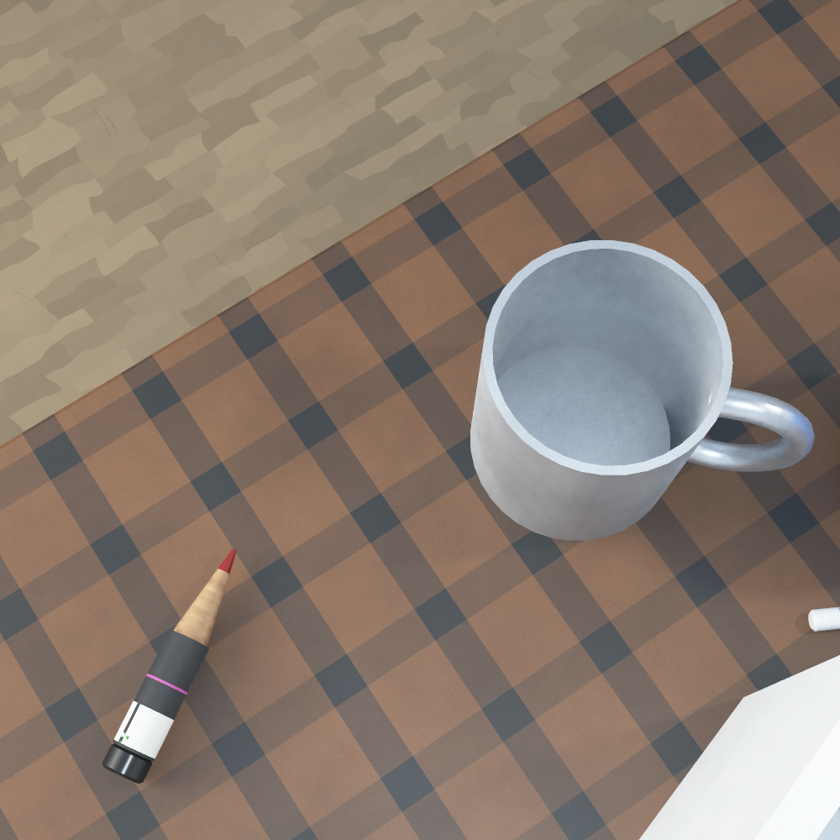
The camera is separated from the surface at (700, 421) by 17.8 inches.
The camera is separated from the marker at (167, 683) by 18.9 inches.
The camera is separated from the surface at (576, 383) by 20.7 inches.
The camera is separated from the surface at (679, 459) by 16.9 inches.
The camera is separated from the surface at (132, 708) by 18.9 inches.
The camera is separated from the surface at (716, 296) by 21.3 inches.
